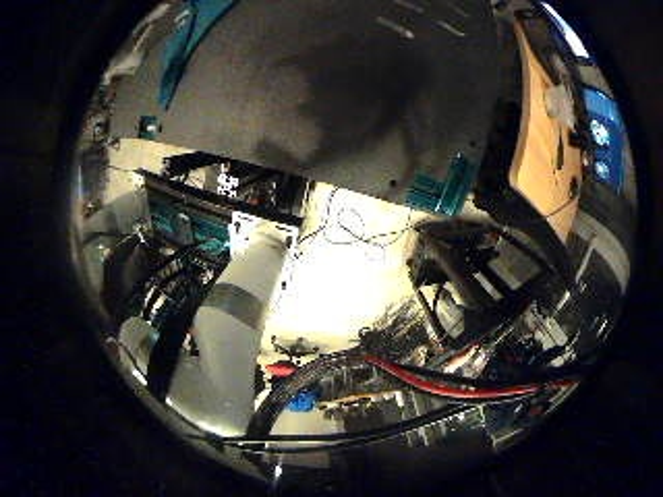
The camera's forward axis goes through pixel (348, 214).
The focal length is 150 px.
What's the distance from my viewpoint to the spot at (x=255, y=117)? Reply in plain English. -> Roughly 5.4 in.
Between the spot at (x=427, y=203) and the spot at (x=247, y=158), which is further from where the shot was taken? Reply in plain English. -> Looks like the spot at (x=427, y=203).
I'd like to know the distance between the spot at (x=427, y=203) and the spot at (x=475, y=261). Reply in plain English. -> ~53.4 in
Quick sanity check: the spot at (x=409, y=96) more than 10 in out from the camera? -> No.
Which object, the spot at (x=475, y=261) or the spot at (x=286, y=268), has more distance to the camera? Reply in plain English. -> The farther one is the spot at (x=475, y=261).
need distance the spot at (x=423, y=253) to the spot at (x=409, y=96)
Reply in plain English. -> ~40.0 in
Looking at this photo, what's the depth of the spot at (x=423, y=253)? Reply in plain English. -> Roughly 38.0 in from the viewpoint.
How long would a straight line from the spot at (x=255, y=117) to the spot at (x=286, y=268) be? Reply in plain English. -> Approximately 11.0 in.
